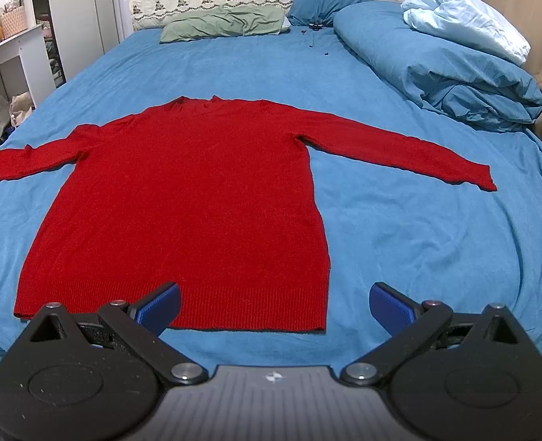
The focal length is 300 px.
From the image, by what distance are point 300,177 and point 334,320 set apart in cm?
23.7

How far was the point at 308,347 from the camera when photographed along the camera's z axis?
0.266 m

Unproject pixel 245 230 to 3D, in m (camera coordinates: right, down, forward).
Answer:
(-0.031, 0.013, 0.367)

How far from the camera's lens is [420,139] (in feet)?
1.850

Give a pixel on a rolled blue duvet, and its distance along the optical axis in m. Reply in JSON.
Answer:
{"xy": [448, 57], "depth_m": 0.614}

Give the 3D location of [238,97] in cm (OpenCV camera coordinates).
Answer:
(-8.5, -31.9, 71.9)

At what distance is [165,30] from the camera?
49.24 inches

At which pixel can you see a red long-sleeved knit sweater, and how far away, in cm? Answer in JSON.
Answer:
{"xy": [189, 192], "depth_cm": 41.6}

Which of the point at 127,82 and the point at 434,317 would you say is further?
the point at 127,82

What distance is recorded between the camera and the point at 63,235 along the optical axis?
1.098ft

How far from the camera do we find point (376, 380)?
5.5 centimetres

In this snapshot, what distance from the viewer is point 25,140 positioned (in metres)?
0.565

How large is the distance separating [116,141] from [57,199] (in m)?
0.195

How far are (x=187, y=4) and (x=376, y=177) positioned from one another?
1617mm

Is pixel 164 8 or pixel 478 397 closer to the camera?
pixel 478 397

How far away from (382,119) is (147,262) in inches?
23.49

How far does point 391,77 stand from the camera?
2.355ft

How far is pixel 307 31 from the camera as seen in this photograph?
134.1 centimetres

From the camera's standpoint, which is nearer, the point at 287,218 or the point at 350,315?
the point at 350,315
